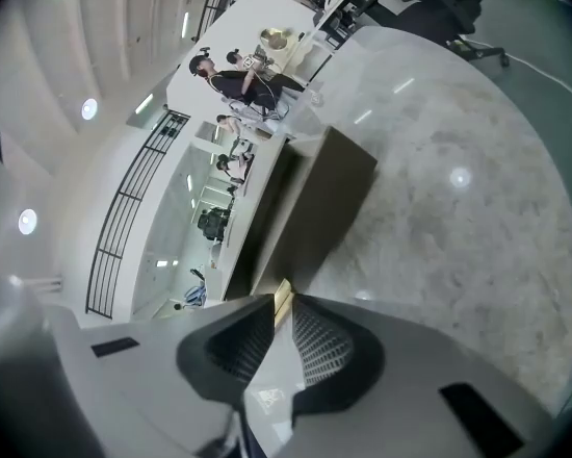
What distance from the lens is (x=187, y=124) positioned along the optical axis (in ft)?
12.040

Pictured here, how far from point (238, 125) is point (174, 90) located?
102.32 inches

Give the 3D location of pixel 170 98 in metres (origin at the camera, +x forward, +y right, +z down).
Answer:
(2.980, -3.345, -3.654)

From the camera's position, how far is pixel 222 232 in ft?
9.722

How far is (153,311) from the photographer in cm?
387.0

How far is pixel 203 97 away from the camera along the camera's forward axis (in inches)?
118.74

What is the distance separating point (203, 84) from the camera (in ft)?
8.784

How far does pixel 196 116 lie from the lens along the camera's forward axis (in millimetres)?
3633

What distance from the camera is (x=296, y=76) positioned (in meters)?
2.485

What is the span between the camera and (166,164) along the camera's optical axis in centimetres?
330.9

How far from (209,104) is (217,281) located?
482.5 centimetres

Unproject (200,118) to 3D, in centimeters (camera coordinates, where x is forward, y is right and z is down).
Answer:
(371.1, -260.3, -328.6)

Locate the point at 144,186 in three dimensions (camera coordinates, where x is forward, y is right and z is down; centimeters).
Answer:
(313.4, -366.4, -102.0)

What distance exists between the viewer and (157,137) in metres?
3.384
